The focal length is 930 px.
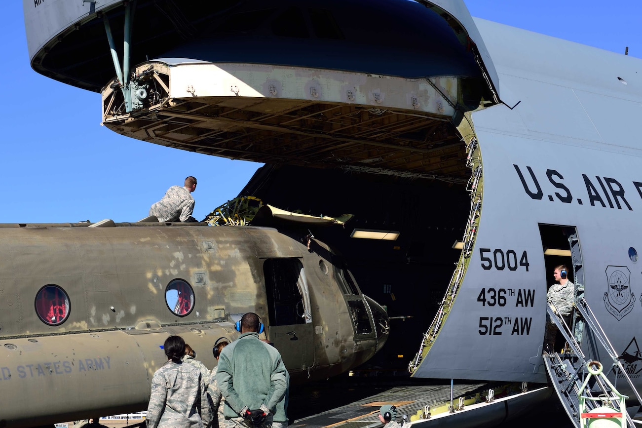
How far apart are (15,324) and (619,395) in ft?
28.2

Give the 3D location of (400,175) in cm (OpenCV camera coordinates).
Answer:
(179, -86, 2120)

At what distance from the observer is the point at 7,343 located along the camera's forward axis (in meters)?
13.0

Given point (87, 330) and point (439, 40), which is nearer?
point (87, 330)

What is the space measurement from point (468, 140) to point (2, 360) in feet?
27.5

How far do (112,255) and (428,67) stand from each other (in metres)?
6.33

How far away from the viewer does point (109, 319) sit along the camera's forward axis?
47.2 ft

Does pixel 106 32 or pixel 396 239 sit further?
pixel 396 239

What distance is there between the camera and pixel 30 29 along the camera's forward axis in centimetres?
1703

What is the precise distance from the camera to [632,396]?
56.0 feet

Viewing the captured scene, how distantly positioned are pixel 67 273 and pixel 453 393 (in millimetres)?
6658

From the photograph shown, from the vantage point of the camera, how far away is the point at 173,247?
15.6 metres

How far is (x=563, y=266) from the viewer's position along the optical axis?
679 inches

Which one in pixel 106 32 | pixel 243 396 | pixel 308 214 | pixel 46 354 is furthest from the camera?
pixel 308 214

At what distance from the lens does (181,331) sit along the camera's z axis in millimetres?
14708

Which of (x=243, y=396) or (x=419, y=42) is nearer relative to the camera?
(x=243, y=396)

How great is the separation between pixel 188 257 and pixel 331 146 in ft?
15.3

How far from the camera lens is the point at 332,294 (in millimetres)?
17361

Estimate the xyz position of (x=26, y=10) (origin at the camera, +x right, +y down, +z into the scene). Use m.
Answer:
(-5.42, -3.75, 16.96)

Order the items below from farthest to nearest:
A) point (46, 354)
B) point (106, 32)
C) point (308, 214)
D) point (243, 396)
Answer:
1. point (308, 214)
2. point (106, 32)
3. point (46, 354)
4. point (243, 396)

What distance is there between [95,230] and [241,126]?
3.36 metres

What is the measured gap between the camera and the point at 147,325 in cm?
1471

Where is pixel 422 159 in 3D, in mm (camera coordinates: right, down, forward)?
(2162, -1161, 20096)
